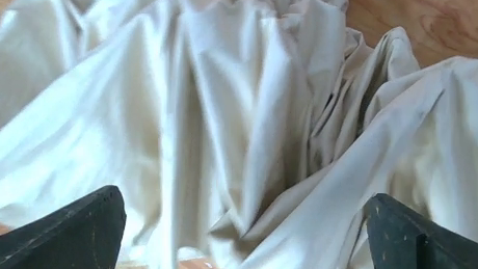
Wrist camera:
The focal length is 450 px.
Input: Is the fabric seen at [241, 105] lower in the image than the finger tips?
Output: no
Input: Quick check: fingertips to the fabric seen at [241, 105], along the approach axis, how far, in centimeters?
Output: 3.6 centimeters
